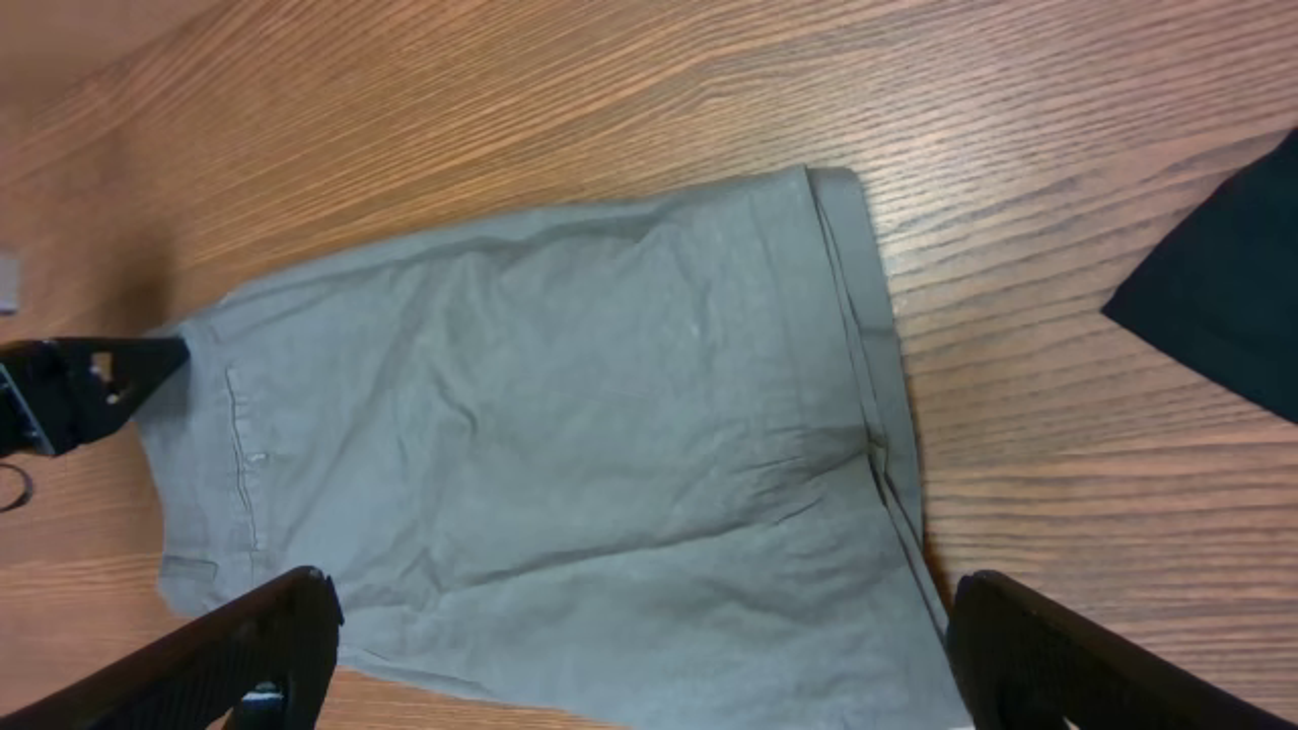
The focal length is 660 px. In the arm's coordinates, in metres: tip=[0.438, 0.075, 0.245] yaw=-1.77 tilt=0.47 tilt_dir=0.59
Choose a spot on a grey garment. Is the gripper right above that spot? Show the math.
Grey garment: pixel (542, 414)
Where the gripper would land: (814, 384)
Offset right in the picture ~ -0.148 m
Offset up in the picture ~ -0.024 m
Picture right, in the arm's axes = (cos(yaw), sin(yaw)) = (cos(-1.77), sin(-1.77)) = (-0.198, -0.980)
Picture up, in the arm's axes = (-sin(yaw), cos(yaw)) = (0.980, -0.198)
Move = offset right * picture right + offset up * picture up = -0.148 * (-0.198, -0.980) + (-0.024) * (0.980, -0.198) = (0.006, 0.150) m
Target = tip + move = (0.438, 0.075) + (0.006, 0.150) = (0.444, 0.225) m
Distance to move = sqrt(0.006**2 + 0.150**2) = 0.150 m
Lined up (within 0.02 m)? 0.150 >= 0.02, so no
